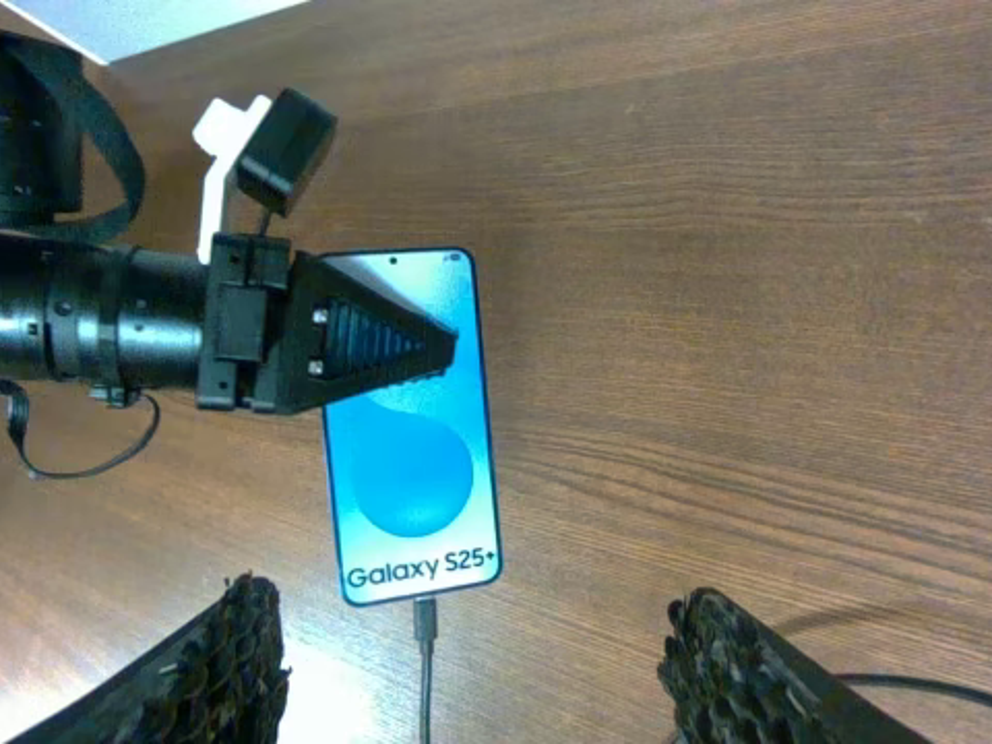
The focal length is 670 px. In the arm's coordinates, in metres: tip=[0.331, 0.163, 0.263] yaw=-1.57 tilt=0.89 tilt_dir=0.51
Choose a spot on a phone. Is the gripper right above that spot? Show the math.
Phone: pixel (412, 472)
Going straight down, the gripper lands at: (782, 597)
Offset right in the picture ≈ -0.131 m
Offset up in the picture ≈ 0.053 m
Picture right, in the arm's axes = (cos(yaw), sin(yaw)) = (cos(-1.57), sin(-1.57)) = (0.001, -1.000)
Picture up, in the arm's axes = (-sin(yaw), cos(yaw)) = (1.000, 0.001)
Move = offset right × picture right + offset up × picture up = -0.131 × (0.001, -1.000) + 0.053 × (1.000, 0.001) = (0.053, 0.131) m
Goal = tip + move = (0.331, 0.163) + (0.053, 0.131) = (0.384, 0.294) m
Distance to move = √(0.053² + 0.131²) = 0.141 m
Lined up (within 0.02 m)? 0.141 ≥ 0.02, so no
